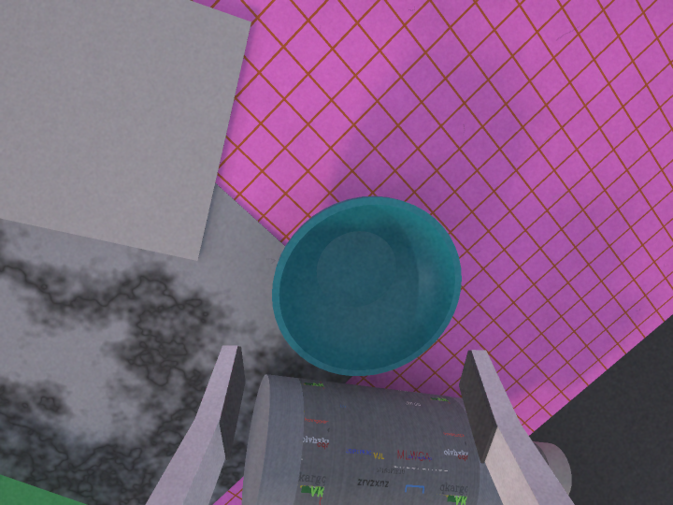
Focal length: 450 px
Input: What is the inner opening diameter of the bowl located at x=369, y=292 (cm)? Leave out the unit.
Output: 7.8
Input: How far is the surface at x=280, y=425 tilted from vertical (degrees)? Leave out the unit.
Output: 34
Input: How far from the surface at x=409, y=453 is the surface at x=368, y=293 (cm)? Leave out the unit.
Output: 7.5
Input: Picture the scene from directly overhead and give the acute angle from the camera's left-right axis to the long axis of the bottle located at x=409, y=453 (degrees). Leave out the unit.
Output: 14
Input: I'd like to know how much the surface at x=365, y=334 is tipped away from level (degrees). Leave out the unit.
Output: 47
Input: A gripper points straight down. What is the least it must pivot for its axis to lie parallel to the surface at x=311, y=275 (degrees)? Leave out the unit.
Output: 54
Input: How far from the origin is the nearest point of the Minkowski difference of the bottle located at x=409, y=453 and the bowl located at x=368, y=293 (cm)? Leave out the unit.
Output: 1.0
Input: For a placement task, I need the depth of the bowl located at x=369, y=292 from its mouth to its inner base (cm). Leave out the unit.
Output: 2.7
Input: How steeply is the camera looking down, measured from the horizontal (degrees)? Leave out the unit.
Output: 69
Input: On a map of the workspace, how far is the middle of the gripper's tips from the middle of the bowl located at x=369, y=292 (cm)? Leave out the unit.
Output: 1.8
